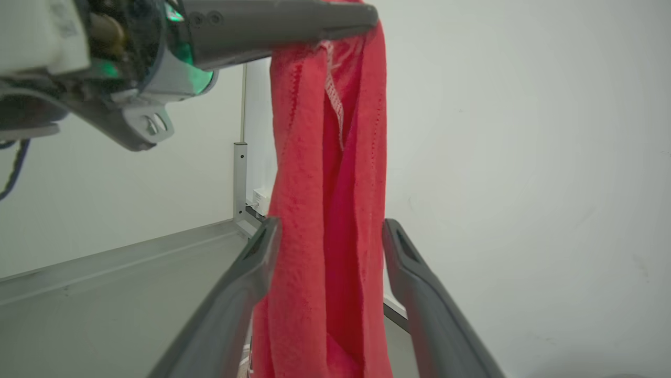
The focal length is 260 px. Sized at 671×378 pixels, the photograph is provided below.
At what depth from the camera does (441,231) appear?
630mm

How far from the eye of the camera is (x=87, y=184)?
0.585 m

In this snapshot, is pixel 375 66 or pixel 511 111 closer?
pixel 375 66

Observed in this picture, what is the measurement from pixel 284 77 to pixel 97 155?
74.1cm

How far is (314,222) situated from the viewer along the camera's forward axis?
10.9cm

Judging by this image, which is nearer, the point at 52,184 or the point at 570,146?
the point at 570,146

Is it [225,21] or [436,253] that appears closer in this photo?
[225,21]

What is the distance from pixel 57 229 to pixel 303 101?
0.742m

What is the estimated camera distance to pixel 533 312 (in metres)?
0.525

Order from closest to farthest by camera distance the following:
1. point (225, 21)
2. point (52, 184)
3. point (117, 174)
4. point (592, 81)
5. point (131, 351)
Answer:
point (225, 21) < point (592, 81) < point (131, 351) < point (52, 184) < point (117, 174)

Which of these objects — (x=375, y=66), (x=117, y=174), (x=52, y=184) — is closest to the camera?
(x=375, y=66)

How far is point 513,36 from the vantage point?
448 mm

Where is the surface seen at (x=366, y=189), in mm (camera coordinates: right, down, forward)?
(15, -9, 119)

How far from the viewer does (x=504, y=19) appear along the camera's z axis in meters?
0.451

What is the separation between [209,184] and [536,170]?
890 mm

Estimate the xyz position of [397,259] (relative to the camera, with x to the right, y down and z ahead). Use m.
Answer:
(0.021, 0.017, 0.085)

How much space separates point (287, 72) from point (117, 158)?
2.488 ft

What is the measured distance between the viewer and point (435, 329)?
6.3 centimetres

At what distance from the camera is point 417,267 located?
0.261 ft

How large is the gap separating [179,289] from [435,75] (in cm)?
81.8

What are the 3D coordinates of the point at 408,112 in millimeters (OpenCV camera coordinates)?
(179, -236, 623)

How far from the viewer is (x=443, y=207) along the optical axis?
24.15 inches

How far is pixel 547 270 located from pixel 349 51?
59.9 centimetres
